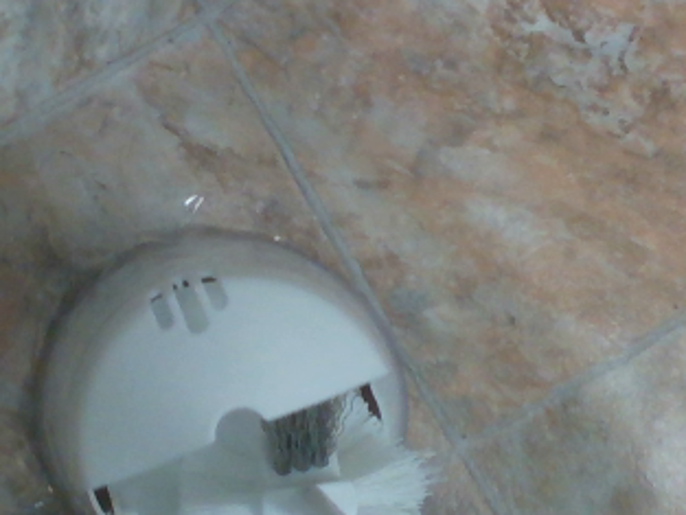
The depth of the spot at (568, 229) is 53.7 cm.
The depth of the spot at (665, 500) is 53.2 cm.
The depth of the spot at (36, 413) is 50.6 cm.
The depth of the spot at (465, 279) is 53.0 cm.
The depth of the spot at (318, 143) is 52.8 cm.
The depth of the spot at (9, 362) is 50.6 cm.
